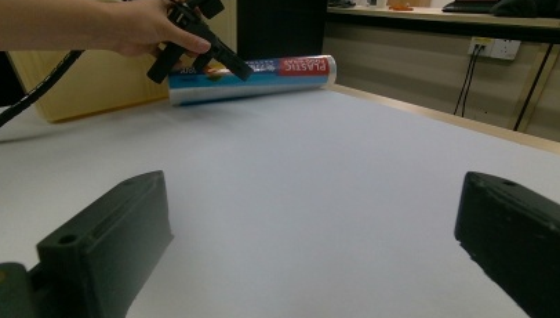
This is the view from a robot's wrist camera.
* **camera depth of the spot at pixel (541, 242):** 2.5 inches
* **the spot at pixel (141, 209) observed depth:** 3.0 inches
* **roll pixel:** (268, 73)
